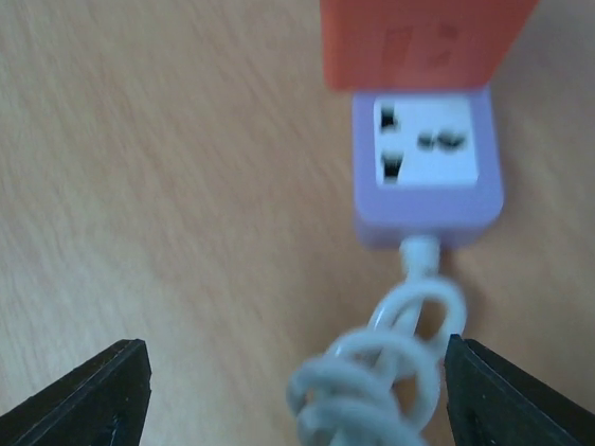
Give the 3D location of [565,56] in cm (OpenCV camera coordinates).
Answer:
(11.9, -7.4, 18.3)

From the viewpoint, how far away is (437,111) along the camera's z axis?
0.146 meters

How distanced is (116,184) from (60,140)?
0.135 feet

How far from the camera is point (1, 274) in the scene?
18.0 cm

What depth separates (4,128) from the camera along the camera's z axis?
0.203 m

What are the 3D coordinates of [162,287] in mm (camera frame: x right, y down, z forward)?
(-55, 26, 171)

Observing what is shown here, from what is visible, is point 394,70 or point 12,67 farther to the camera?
point 12,67

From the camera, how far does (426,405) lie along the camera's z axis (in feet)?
0.452

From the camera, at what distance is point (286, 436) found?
5.88 inches

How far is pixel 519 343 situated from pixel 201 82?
0.175 metres

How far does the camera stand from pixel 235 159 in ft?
0.605

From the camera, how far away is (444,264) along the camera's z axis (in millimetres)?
162

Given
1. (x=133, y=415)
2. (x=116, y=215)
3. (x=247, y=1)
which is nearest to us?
(x=133, y=415)

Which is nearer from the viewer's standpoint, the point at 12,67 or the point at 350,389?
the point at 350,389

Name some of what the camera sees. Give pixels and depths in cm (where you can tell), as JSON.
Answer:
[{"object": "purple socket block", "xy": [429, 165], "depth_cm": 14.1}, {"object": "coiled white cable", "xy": [376, 388]}]

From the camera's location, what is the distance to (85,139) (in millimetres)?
196

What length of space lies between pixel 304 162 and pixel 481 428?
0.124m

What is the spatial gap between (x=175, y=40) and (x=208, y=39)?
17 mm
